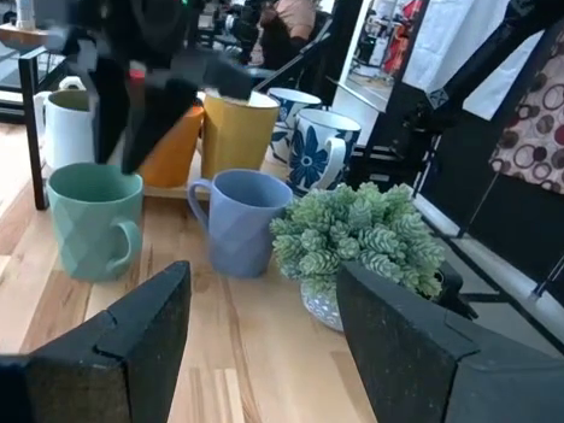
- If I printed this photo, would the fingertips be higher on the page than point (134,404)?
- Yes.
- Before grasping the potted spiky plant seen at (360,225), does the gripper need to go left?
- No.
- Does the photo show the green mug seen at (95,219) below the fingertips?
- No.
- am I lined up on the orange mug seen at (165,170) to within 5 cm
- No.
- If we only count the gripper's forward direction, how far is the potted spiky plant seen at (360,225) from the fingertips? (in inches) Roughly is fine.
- Approximately 9 in.
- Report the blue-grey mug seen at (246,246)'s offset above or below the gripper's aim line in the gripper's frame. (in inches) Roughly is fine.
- Down by 5 in.
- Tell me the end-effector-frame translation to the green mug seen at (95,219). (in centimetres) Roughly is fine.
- Left by 14 cm, down by 7 cm and forward by 23 cm.
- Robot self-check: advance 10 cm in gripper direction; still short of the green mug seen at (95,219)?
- Yes.
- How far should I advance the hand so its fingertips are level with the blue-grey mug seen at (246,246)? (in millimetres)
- Approximately 282 mm.
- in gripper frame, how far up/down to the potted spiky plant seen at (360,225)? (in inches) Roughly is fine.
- Down by 3 in.
